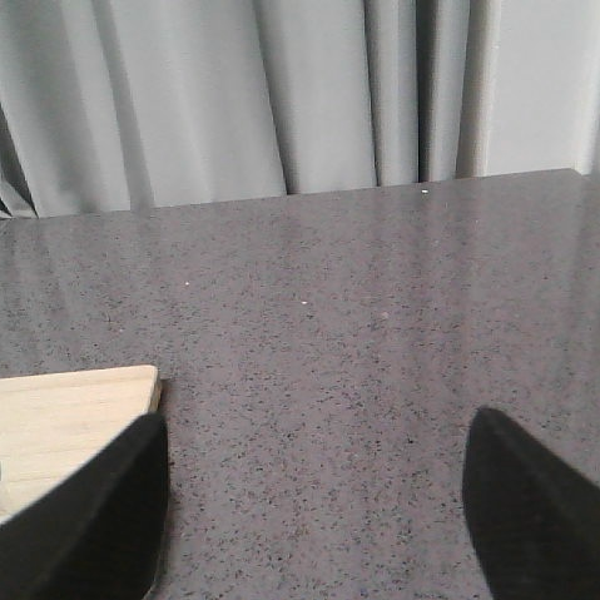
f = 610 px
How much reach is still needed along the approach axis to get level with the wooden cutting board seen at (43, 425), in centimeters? 24.0 cm
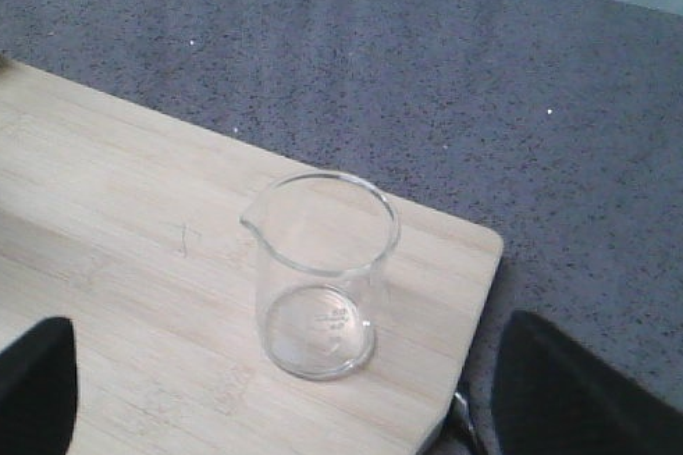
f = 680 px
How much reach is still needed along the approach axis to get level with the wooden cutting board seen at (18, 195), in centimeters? 19.1 cm
